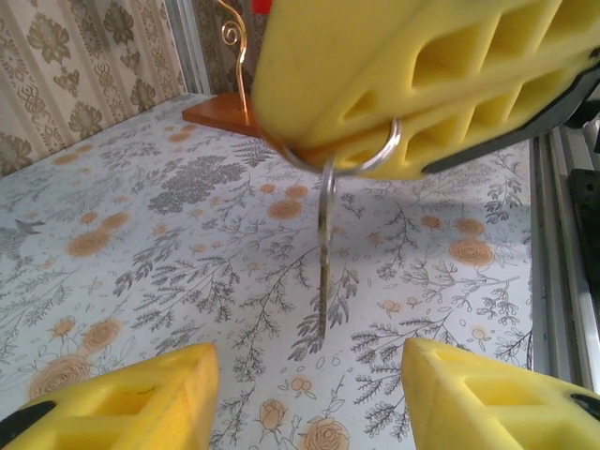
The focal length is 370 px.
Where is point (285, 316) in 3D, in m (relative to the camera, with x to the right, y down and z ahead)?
(-0.015, 0.075, 0.302)

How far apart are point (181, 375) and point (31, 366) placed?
0.287 m

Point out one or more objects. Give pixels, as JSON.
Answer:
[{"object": "key", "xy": [325, 254]}]

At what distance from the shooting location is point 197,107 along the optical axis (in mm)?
694

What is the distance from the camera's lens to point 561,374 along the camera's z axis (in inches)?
9.81

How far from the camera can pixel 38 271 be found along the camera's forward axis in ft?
1.205

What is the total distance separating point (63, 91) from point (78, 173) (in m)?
0.183

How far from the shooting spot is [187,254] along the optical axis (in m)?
0.373

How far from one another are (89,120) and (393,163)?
74.0 centimetres

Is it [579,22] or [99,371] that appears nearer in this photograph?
[579,22]

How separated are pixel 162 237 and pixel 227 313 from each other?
5.57 inches

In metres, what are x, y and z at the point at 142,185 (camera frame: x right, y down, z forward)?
(-0.220, -0.056, 0.499)

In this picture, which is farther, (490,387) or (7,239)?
(7,239)

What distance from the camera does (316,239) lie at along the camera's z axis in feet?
1.243

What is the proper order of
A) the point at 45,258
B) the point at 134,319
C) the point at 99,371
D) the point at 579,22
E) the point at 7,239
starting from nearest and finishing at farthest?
the point at 579,22, the point at 99,371, the point at 134,319, the point at 45,258, the point at 7,239

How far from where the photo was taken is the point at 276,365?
26.6 centimetres

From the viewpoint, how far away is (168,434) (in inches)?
2.49

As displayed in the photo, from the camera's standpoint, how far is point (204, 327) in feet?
0.975
